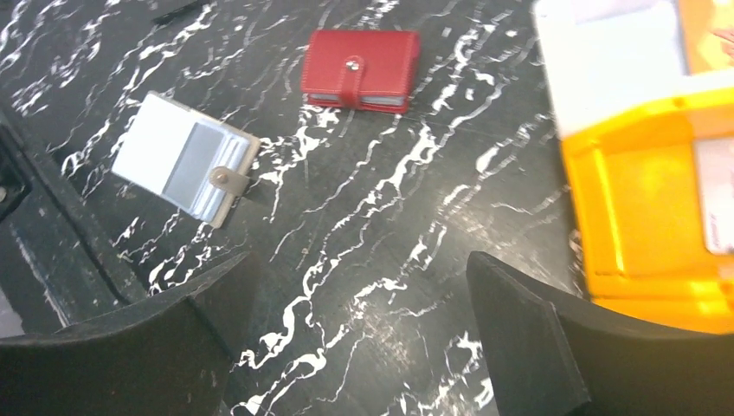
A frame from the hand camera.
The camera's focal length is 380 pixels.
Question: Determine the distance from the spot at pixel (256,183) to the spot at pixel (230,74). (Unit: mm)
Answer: 135 mm.

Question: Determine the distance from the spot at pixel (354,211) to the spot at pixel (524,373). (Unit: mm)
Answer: 271 mm.

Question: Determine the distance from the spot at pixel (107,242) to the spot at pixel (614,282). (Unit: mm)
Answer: 505 mm.

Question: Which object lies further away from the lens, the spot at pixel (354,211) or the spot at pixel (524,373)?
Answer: The spot at pixel (354,211).

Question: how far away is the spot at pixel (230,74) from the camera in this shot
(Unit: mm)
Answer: 422 mm.

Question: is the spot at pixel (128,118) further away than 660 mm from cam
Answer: No.

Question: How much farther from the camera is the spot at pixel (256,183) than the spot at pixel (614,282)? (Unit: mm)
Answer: 139 mm.

